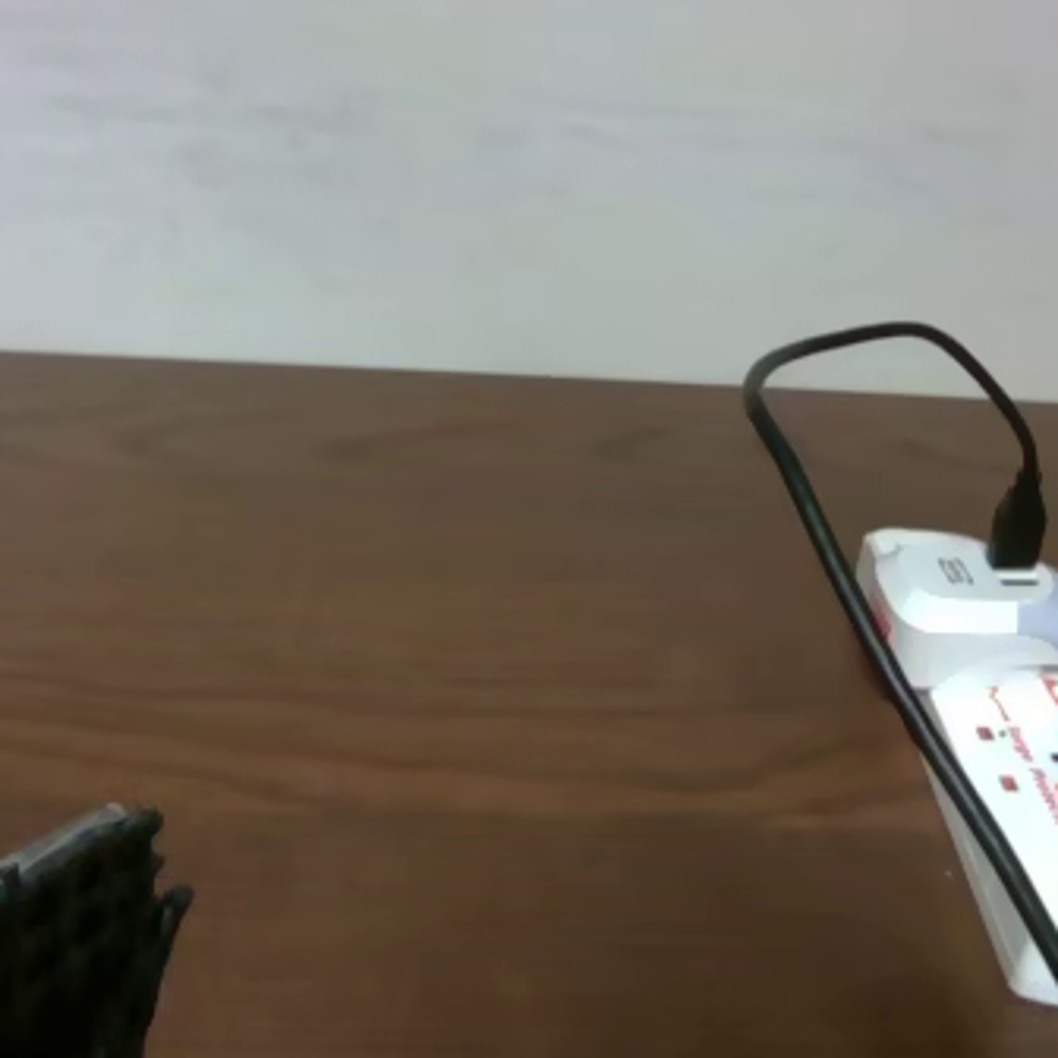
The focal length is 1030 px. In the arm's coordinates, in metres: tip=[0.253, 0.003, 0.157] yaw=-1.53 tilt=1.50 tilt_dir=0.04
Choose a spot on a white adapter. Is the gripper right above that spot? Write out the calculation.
White adapter: at (984, 625)
Spot straight below the gripper: below the image
Gap right in the image ≈ 0.119 m
Gap up in the image ≈ 0.221 m
Image right, in the arm's axes = (cos(yaw), sin(yaw)) = (cos(-1.53), sin(-1.53)) = (0.041, -0.999)
Image up, in the arm's axes = (-sin(yaw), cos(yaw)) = (0.999, 0.041)
Move = gap right × image right + gap up × image up = 0.119 × (0.041, -0.999) + 0.221 × (0.999, 0.041) = (0.226, -0.110) m
Target = tip + move = (0.253, 0.003) + (0.226, -0.110) = (0.479, -0.107) m
Length of the move = √(0.226² + (-0.110)²) = 0.251 m
Lined up (within 0.02 m)? 0.251 ≥ 0.02, so no
